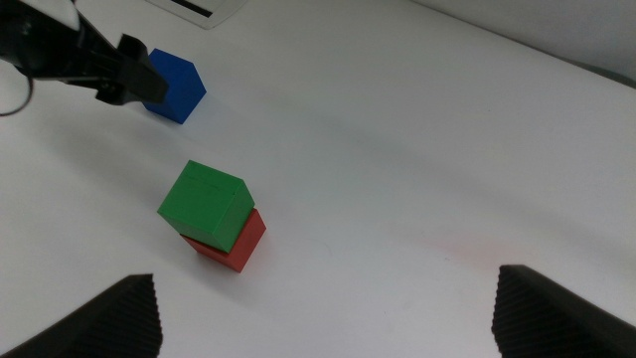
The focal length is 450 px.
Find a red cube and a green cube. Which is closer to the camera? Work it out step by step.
Red cube: pixel (245, 245), depth ~ 39.7 cm
Green cube: pixel (207, 205), depth ~ 33.8 cm
Comparison: 33.8 < 39.7
Answer: green cube
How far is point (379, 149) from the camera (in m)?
0.461
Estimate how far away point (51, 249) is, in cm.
43.8
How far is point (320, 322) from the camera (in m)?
0.390
